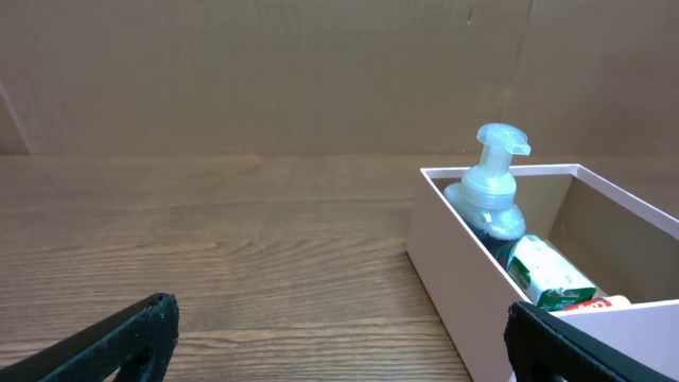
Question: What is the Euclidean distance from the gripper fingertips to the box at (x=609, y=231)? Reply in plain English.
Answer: The straight-line distance between the gripper tips and the box is 14.3 inches.

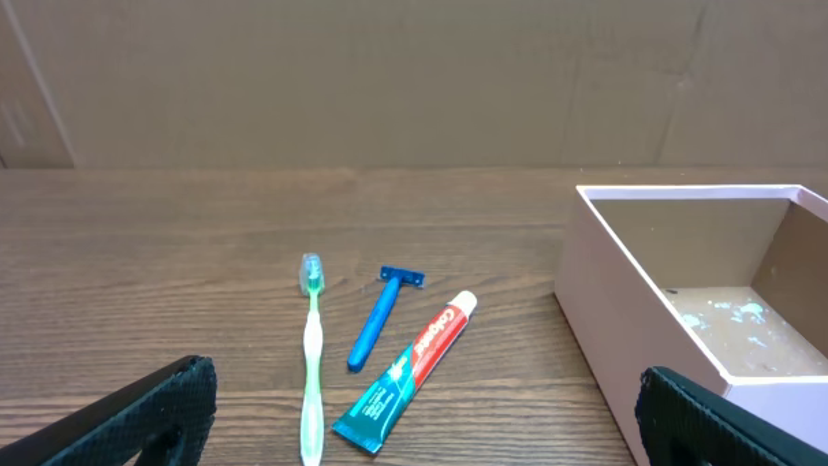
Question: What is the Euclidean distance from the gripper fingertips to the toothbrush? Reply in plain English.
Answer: The straight-line distance between the gripper tips and the toothbrush is 11.5 inches.

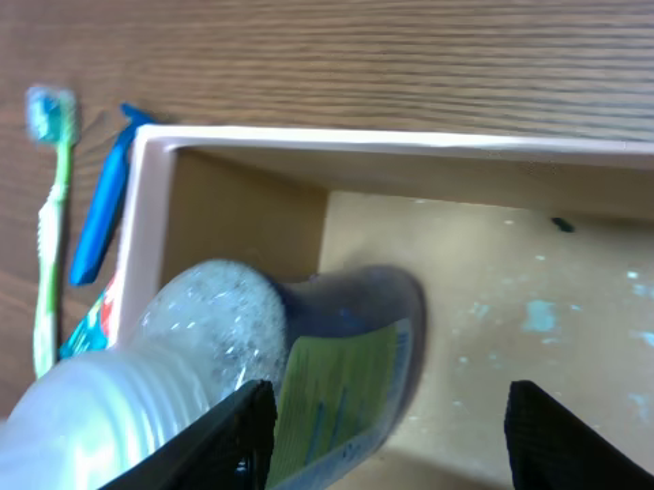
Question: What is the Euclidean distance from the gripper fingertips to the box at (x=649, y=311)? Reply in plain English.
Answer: The straight-line distance between the gripper tips and the box is 4.5 inches.

